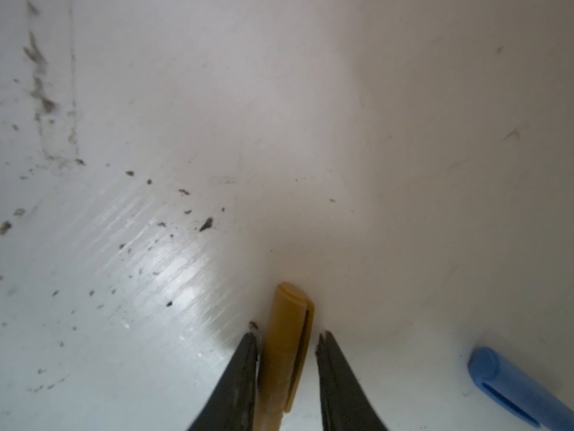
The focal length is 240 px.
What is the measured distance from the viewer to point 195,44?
7.4 cm

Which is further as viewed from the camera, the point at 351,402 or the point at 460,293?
the point at 460,293

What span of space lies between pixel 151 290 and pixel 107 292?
15 millimetres

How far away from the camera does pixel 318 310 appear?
0.323 feet

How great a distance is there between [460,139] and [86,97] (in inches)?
5.02

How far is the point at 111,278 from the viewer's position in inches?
3.43

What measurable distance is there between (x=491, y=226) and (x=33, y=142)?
0.17m

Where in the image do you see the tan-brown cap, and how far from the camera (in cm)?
(289,317), 8.6 cm

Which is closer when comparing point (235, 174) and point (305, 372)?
point (235, 174)

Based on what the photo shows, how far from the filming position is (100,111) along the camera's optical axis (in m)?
0.07

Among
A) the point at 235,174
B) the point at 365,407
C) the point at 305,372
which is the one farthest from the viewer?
the point at 305,372

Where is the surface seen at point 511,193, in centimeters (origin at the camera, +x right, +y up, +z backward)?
(8.8, 0.8, -9.4)

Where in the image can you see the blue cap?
(516,388)

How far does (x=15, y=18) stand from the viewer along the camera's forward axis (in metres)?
0.07

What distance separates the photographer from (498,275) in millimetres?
102

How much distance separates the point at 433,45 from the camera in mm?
81

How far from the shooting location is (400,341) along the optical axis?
0.344ft

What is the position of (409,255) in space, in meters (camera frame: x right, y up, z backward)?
(0.049, -0.015, -0.097)

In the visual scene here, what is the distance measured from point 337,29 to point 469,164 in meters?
0.07
